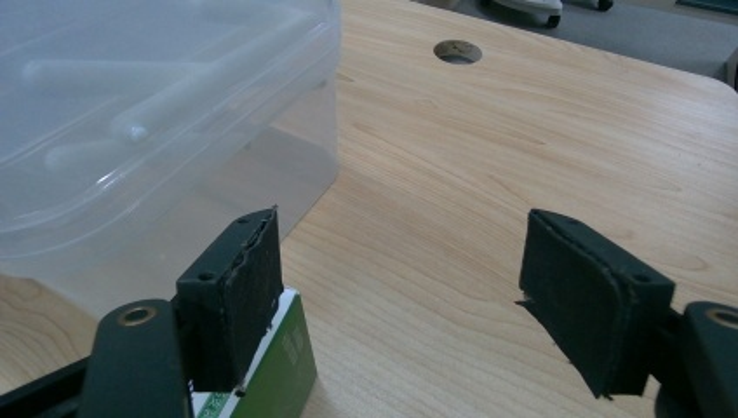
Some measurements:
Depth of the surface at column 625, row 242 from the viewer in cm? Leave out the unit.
24
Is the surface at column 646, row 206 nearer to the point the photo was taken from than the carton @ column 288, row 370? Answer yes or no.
No
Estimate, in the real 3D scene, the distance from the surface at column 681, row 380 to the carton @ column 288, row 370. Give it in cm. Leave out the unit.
11
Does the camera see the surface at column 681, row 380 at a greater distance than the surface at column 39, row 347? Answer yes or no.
No
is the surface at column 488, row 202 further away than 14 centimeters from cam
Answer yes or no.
Yes
